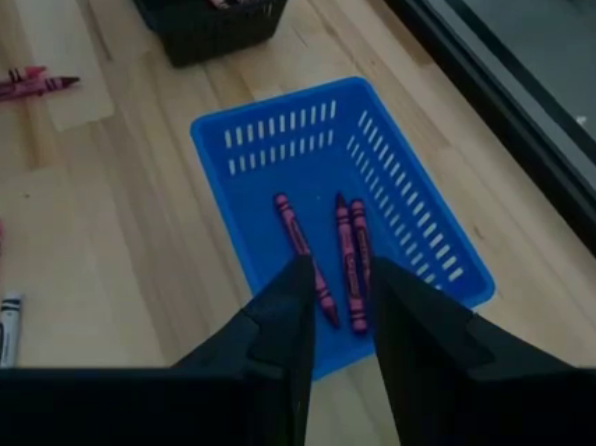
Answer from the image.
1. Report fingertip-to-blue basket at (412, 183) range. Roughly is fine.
162 mm
